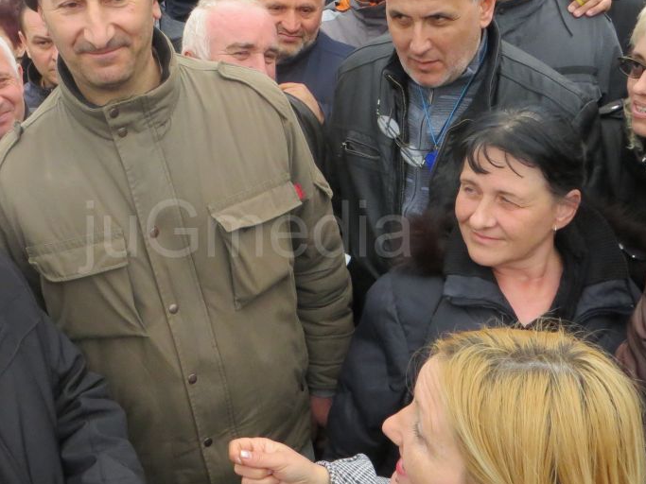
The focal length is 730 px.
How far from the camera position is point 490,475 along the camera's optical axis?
54.7 inches

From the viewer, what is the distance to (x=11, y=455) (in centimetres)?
167

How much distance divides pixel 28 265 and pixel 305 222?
891 mm

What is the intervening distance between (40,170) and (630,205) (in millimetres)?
2089

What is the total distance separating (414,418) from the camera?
1.57 metres

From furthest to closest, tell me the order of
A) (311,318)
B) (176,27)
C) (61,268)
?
(176,27)
(311,318)
(61,268)

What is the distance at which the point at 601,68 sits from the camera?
3.29 m

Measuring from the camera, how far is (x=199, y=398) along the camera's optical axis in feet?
7.19

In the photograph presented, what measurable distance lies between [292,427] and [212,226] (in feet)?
2.61

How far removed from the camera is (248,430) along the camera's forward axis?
2.33 metres

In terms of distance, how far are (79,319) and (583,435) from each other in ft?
4.58

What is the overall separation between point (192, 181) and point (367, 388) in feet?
2.70

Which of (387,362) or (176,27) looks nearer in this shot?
(387,362)

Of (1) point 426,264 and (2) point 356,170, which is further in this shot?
(2) point 356,170

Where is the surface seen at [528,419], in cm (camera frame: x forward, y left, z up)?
(138, -37, -32)

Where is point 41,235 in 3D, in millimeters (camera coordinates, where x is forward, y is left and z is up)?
(2035, 815, 17)

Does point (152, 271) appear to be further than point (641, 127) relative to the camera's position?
No

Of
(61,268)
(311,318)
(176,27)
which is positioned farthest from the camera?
(176,27)

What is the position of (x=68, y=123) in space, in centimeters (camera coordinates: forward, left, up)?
(209, 75, 35)

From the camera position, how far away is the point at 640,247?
7.80 ft

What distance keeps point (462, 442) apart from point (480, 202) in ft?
2.85

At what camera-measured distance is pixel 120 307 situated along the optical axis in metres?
2.08

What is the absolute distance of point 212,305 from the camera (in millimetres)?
2191
